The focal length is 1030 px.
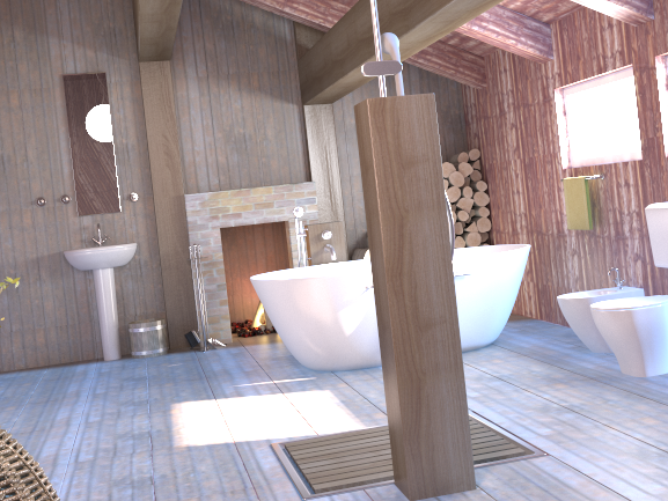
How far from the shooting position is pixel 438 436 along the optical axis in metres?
3.79

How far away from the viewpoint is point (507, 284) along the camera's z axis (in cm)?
689

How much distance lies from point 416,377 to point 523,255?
3.39m

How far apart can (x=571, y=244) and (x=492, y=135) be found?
68.6 inches

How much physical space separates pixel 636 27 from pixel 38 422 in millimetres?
4237

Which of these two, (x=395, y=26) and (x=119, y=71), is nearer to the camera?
(x=395, y=26)

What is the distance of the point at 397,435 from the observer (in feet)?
12.7

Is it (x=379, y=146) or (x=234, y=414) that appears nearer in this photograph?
(x=379, y=146)

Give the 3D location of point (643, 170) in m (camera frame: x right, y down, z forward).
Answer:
(1.87, -0.48, 6.06)

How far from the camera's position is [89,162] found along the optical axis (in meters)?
8.83

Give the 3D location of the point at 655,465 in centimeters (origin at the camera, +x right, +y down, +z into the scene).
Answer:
(121, 81, 383)

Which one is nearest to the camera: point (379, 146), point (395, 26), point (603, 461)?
point (379, 146)

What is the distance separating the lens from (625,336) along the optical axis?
5.38 meters

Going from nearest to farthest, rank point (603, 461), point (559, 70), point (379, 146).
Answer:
point (379, 146) → point (603, 461) → point (559, 70)

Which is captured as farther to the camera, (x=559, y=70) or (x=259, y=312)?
(x=259, y=312)

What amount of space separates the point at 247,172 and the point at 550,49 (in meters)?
3.08

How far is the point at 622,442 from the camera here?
13.8 ft

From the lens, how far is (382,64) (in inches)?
157

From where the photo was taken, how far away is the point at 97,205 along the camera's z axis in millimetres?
8850

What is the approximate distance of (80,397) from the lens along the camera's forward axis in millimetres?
7006

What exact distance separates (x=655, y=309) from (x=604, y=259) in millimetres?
1425

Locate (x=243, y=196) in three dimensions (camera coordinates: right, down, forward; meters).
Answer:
(-0.77, -0.47, 8.89)

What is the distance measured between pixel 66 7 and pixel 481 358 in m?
4.74
